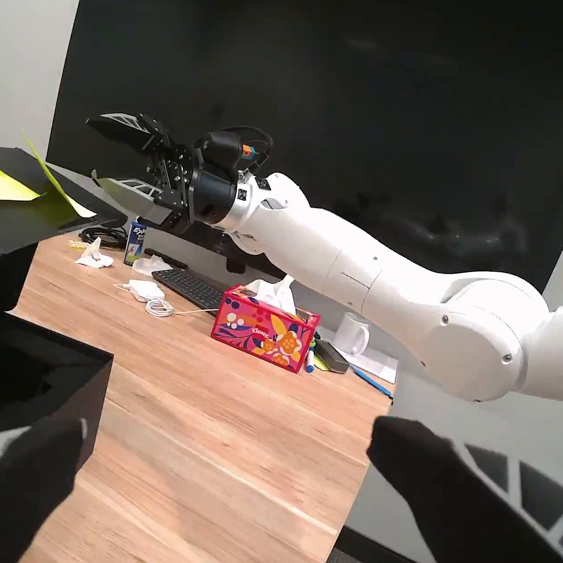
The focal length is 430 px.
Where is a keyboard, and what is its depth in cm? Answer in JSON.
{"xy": [189, 290], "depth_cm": 131.0}
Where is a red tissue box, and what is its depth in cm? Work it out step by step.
Position in the image: (263, 330)
Opposite edges: (217, 310), (309, 345)
Size in pixels = sqrt((309 - 217)**2 + (345 - 310)**2) = 98 px
Actual size ~ 23.2 cm
Distance from the camera = focal length * actual size / size in pixels = 430 * 23.2 / 98 = 101.8 cm
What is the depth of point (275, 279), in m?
1.34
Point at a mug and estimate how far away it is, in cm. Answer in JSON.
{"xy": [354, 332], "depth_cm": 120.3}
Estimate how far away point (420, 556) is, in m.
1.39
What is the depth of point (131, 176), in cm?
144.9
